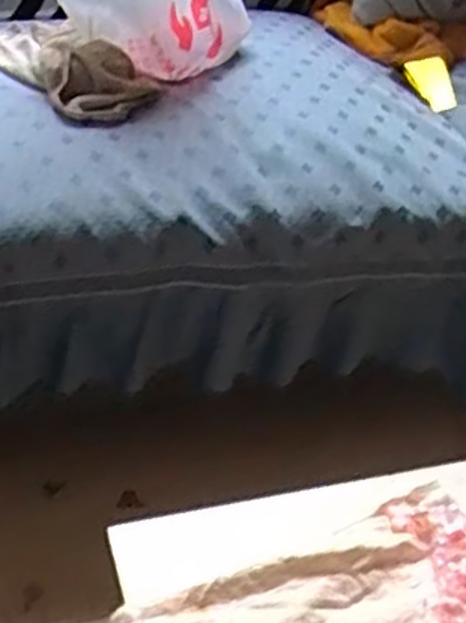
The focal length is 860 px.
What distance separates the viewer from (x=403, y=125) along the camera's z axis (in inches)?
48.75

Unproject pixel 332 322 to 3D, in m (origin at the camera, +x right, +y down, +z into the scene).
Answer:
(0.136, 0.014, 1.198)

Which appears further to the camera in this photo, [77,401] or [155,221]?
[77,401]

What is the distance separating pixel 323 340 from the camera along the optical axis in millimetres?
1213

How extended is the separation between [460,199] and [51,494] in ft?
2.267

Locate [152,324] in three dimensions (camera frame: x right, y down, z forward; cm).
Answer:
(-10.3, 1.6, 110.5)

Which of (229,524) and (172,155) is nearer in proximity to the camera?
(229,524)

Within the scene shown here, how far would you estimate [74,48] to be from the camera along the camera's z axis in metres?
1.110

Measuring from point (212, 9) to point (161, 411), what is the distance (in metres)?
0.571

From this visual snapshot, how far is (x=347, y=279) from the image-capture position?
3.781 ft

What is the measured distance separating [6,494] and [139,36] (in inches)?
25.99

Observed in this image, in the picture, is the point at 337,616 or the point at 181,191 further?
the point at 181,191

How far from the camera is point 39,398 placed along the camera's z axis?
120.1 cm

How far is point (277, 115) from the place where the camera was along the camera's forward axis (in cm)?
117.0

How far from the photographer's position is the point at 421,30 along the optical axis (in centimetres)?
144.9

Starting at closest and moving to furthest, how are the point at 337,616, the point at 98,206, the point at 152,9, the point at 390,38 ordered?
1. the point at 337,616
2. the point at 98,206
3. the point at 152,9
4. the point at 390,38

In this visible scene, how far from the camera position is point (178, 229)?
103.3 centimetres

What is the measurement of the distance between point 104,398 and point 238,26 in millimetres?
584

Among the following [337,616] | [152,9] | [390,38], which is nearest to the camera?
[337,616]

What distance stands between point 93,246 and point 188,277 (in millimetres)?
127

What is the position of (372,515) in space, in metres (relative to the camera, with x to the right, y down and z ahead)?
(0.093, 0.137, 0.609)

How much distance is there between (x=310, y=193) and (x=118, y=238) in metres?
0.258

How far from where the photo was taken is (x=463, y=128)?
4.307ft
